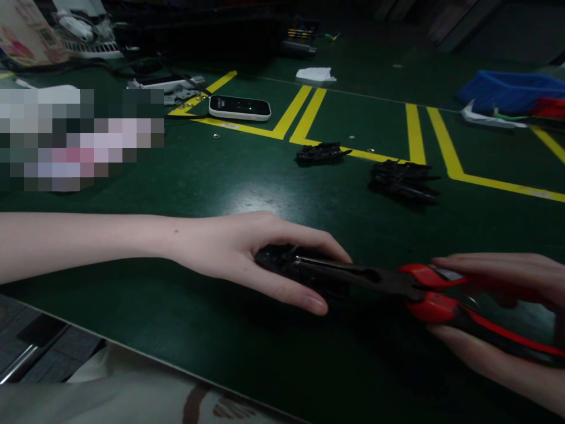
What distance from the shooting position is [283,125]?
0.317 meters

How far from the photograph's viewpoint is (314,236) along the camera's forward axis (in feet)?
0.433

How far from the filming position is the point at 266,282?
0.113 m

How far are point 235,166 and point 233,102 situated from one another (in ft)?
0.559

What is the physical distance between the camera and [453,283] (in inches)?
5.43

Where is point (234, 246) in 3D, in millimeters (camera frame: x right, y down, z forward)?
(-30, 30, 117)

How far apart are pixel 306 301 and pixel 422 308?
61 mm

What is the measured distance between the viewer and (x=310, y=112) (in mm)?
362

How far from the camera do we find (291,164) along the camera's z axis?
10.32 inches

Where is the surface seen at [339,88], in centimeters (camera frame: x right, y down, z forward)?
(11.9, -36.8, 46.7)

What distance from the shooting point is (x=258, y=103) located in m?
0.312

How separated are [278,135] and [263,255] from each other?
0.260 metres

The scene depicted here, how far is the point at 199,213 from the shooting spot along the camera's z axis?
0.589 ft

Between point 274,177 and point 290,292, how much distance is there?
173 millimetres

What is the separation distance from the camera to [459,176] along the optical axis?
32.0cm

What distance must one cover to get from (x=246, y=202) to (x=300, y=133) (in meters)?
0.195

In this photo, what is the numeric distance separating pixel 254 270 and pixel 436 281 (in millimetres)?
104

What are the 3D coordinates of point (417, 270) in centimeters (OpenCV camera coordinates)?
(7.7, 4.6, 13.7)
